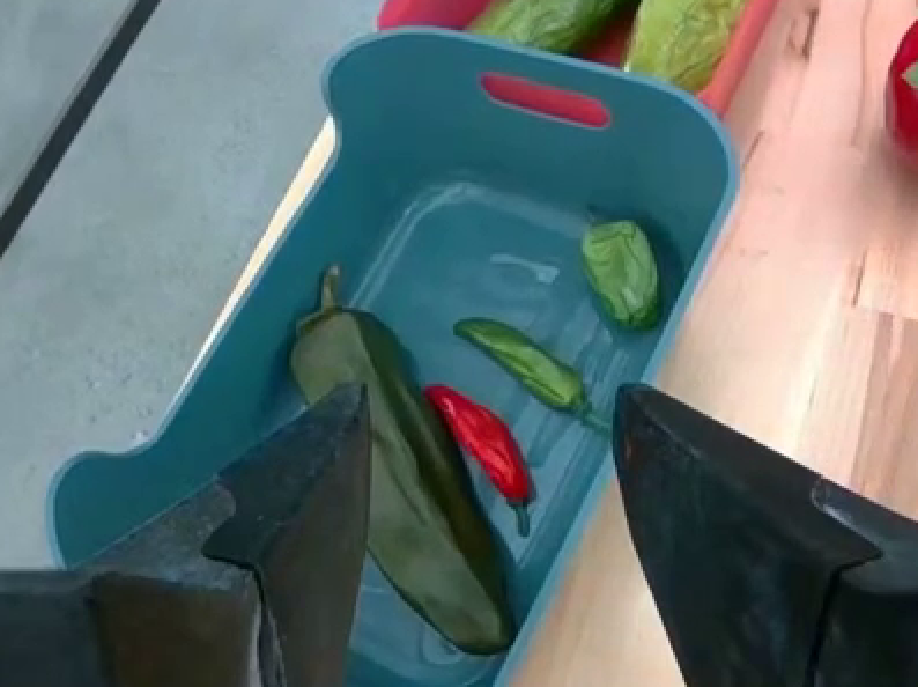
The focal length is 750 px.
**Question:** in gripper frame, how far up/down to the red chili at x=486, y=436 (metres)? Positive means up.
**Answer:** -0.080

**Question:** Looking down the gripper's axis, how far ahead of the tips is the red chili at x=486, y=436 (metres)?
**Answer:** 0.130

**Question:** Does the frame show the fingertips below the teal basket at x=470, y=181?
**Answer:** yes

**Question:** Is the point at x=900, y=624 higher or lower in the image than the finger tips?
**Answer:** lower

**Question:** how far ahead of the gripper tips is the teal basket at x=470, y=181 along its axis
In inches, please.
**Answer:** 8.1

